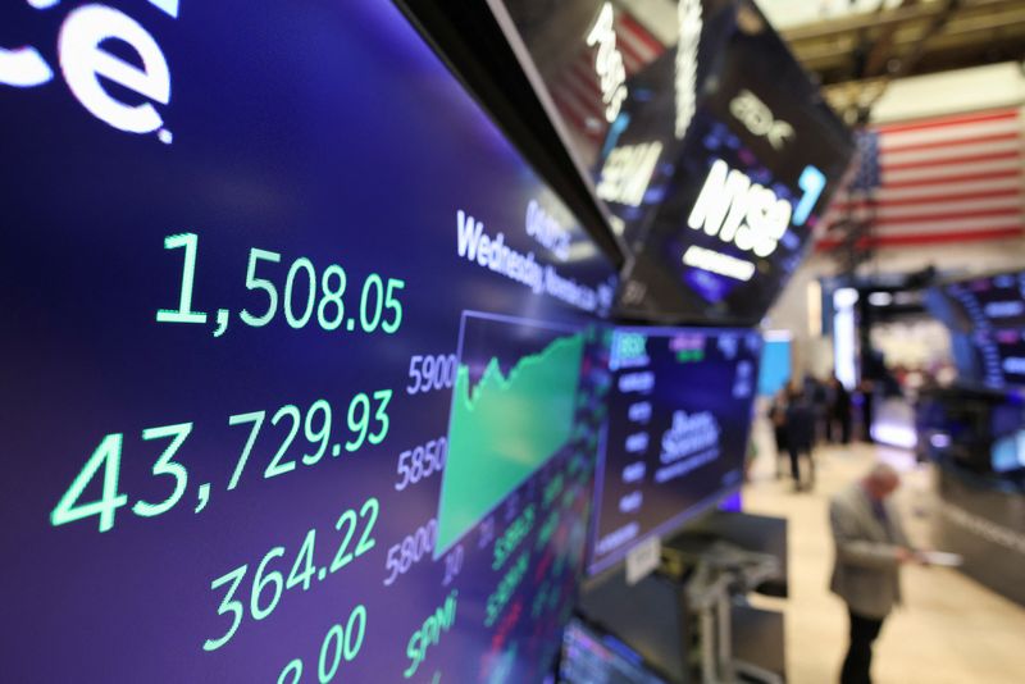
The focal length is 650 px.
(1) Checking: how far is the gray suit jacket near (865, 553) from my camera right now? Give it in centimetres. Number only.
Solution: 335
